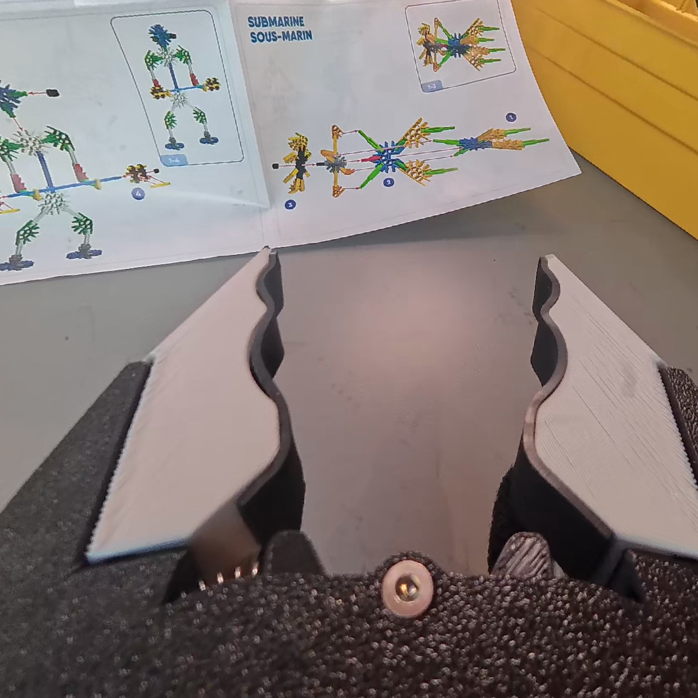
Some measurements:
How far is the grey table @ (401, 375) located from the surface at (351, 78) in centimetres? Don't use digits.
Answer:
Nineteen centimetres
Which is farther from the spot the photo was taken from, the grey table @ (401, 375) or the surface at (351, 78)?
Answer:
The surface at (351, 78)
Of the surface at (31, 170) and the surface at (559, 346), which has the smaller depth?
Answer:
The surface at (559, 346)
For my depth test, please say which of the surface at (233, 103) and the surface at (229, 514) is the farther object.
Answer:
The surface at (233, 103)
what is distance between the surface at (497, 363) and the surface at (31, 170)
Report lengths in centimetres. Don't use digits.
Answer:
Twenty-seven centimetres
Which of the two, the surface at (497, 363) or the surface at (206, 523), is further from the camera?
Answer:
The surface at (497, 363)
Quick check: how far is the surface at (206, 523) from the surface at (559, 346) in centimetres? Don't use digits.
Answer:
Seven centimetres
